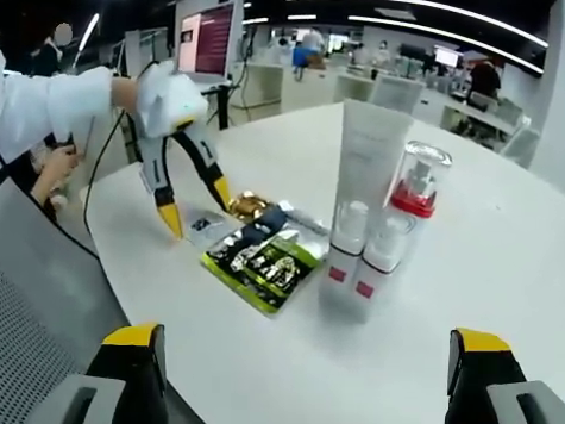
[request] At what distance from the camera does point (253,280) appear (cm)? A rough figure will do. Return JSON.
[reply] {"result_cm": 27}
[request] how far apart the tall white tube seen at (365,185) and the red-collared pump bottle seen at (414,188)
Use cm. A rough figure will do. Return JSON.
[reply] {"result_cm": 4}
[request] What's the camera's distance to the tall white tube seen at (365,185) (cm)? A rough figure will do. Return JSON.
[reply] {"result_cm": 21}
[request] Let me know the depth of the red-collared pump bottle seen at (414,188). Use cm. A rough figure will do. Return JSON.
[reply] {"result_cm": 18}
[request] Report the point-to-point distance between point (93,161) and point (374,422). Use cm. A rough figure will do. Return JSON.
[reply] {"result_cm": 206}
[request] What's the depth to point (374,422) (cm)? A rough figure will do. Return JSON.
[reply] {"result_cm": 14}
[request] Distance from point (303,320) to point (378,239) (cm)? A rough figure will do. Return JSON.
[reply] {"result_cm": 12}
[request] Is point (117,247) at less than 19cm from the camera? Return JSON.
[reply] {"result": false}
